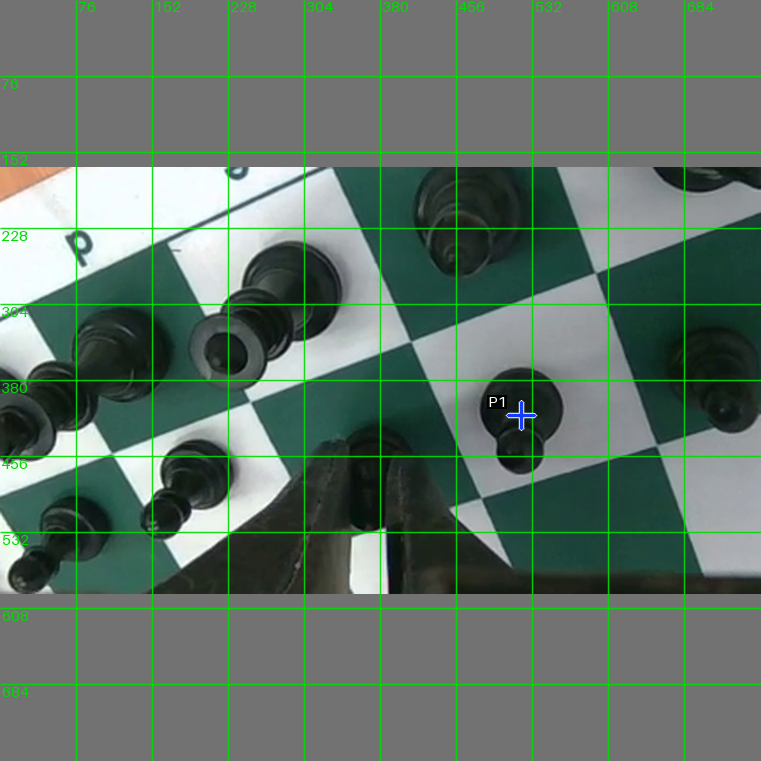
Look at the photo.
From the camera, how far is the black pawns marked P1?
0.142 m
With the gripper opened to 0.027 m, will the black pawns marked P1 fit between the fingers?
yes
